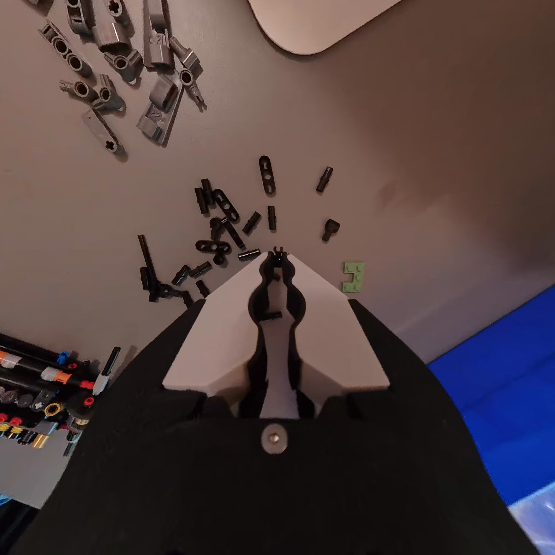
Q1. Camera distance of the spot at pixel (384, 125), in m? Digits only.
A1. 0.153

Q2. Camera distance of the spot at pixel (296, 170), in m? Digits only.
A2. 0.156

Q3. Camera distance of the spot at pixel (94, 26), in m? Digits only.
A3. 0.121

Q4. Camera distance of the spot at pixel (23, 327), in m? Digits only.
A4. 0.168

Q5. Camera distance of the spot at pixel (409, 255), in m? Digits only.
A5. 0.184

